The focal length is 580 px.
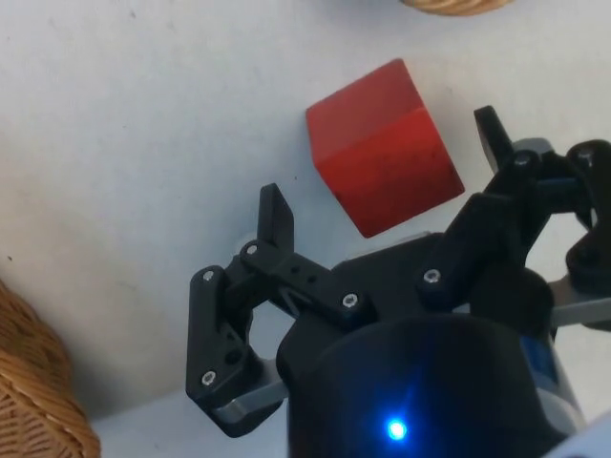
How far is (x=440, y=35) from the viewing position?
25.7 cm

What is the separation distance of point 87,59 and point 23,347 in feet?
0.515

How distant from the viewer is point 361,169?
0.237m

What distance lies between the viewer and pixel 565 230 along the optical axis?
13.15 inches

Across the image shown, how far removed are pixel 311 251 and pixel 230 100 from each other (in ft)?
0.332

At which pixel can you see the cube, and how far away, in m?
[382,147], 0.232 m

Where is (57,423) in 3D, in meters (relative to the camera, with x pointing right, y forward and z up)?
(-0.127, 0.299, -0.094)

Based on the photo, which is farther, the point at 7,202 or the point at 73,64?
the point at 7,202

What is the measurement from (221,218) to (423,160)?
0.120 m

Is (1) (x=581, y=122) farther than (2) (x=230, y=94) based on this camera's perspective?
Yes

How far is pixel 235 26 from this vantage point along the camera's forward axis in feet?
0.810

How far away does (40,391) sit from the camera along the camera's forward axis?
0.289 meters

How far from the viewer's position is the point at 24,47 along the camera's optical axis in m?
0.245

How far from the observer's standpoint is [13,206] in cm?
29.5

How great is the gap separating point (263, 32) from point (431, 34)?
0.074 m

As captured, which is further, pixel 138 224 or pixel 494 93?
pixel 138 224

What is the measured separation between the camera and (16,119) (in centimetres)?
26.5

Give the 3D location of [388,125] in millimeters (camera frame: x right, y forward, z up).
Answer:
(31, 227, 45)
